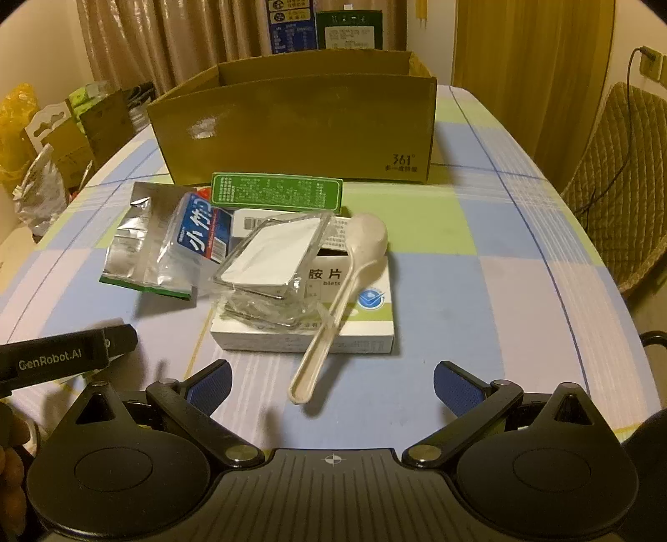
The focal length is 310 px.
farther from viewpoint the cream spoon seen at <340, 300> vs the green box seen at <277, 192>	the green box
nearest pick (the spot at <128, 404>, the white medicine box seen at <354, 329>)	the spot at <128, 404>
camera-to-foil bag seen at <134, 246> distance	21.1 cm
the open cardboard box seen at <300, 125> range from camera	29.0 cm
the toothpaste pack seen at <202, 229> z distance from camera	22.7 cm
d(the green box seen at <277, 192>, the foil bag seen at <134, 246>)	12.7 cm
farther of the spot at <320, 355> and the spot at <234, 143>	the spot at <234, 143>
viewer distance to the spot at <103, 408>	6.6 cm
